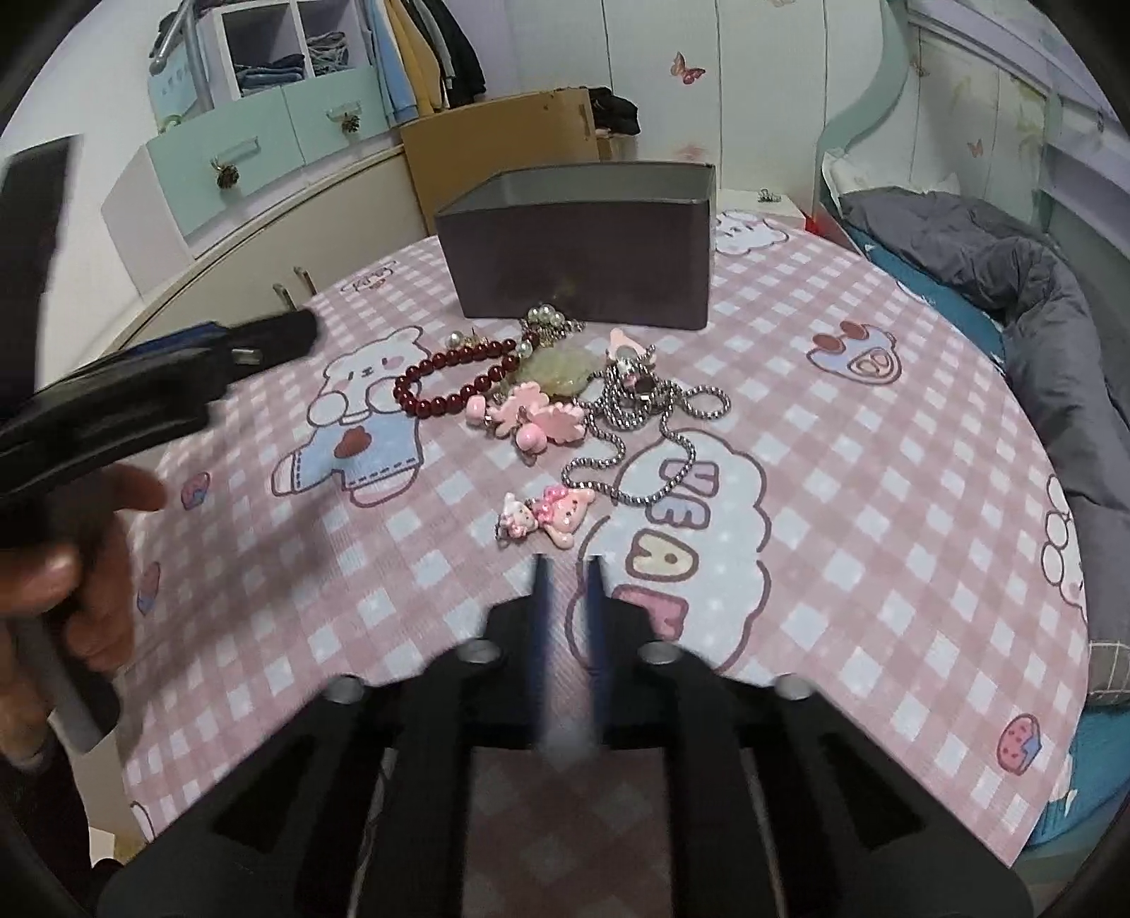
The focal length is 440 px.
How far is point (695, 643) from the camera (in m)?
0.111
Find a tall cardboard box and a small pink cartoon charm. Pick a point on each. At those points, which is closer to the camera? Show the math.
Tall cardboard box: at (457, 147), depth ~ 85.5 cm
Small pink cartoon charm: at (563, 508), depth ~ 14.8 cm
Compare the depths: 14.8 < 85.5
Answer: small pink cartoon charm
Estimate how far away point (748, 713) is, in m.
0.065
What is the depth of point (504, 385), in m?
0.189
